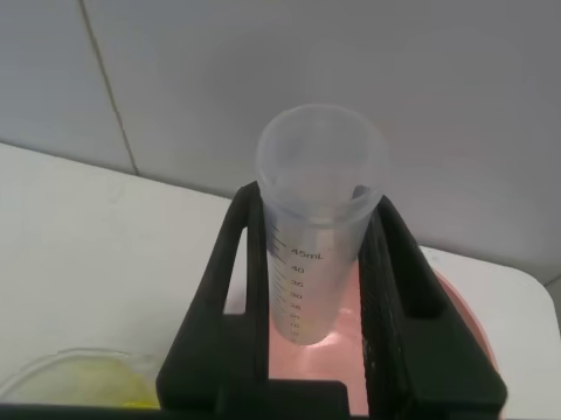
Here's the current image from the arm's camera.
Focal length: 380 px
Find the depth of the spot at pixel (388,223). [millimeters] roughly 102 millimeters
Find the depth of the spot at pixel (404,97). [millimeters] roughly 234 millimeters
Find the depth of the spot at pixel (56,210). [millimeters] roughly 329 millimeters
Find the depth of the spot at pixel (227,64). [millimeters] roughly 244 millimeters
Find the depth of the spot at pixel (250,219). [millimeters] roughly 109 millimeters
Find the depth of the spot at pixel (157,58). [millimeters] roughly 253 millimeters
